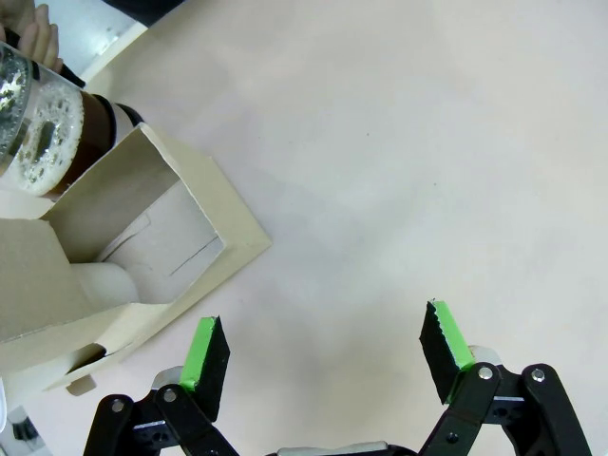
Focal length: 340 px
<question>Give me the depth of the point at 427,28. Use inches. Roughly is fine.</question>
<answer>about 9 inches</answer>
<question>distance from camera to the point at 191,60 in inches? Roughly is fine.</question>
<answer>about 10 inches</answer>
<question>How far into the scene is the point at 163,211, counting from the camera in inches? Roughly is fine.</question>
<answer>about 10 inches</answer>
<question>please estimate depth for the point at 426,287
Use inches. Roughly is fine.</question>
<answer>about 9 inches</answer>
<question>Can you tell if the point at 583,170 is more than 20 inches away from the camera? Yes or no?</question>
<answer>no</answer>
